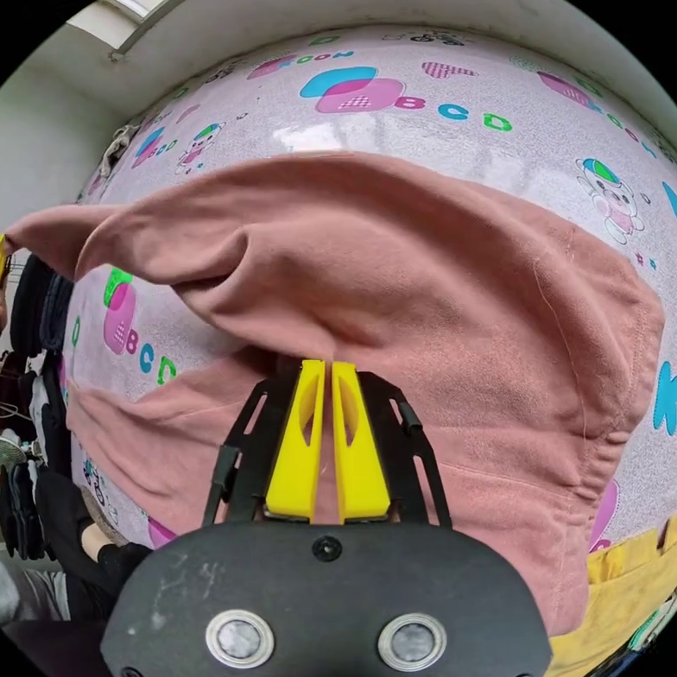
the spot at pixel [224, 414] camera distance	35.1 cm
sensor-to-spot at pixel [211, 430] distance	36.4 cm
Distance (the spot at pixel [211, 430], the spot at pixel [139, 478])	31.1 cm
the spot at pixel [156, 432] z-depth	40.3 cm
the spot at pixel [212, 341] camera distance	41.7 cm
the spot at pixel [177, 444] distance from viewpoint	39.4 cm
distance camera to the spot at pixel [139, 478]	40.1 cm
